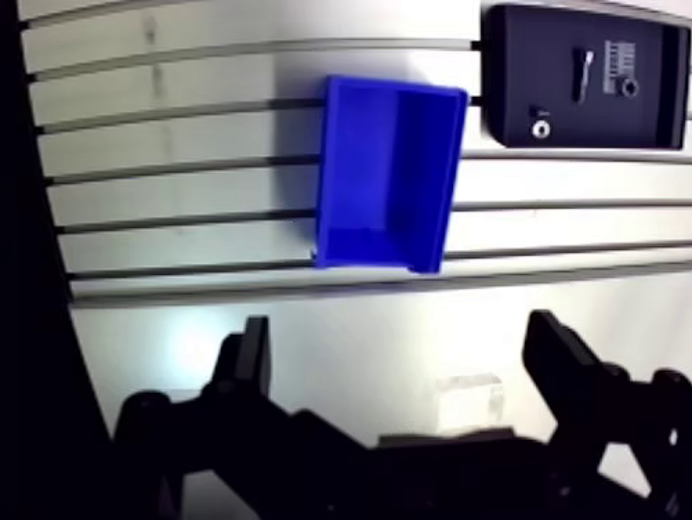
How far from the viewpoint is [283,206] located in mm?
471

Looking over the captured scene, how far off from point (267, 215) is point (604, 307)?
15.07 inches

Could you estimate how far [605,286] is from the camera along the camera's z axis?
536mm

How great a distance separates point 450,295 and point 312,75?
24.7 cm

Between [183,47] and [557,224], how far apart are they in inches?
15.34

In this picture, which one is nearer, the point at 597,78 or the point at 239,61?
the point at 239,61

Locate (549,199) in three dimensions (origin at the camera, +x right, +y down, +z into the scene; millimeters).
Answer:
(202, -59, 497)

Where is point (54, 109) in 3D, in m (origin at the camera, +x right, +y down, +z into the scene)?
(-0.256, -0.135, 0.405)

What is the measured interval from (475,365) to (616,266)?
0.196m

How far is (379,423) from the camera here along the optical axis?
1.902 feet

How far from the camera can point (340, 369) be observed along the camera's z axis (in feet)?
1.776

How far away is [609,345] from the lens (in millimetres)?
574

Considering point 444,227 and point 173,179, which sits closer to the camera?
point 444,227

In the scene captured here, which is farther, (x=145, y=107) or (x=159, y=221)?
(x=159, y=221)

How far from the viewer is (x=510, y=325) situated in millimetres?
542

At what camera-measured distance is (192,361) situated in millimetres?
518

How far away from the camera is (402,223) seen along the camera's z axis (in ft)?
1.579

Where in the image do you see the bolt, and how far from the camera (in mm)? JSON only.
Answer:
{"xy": [583, 73], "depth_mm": 428}
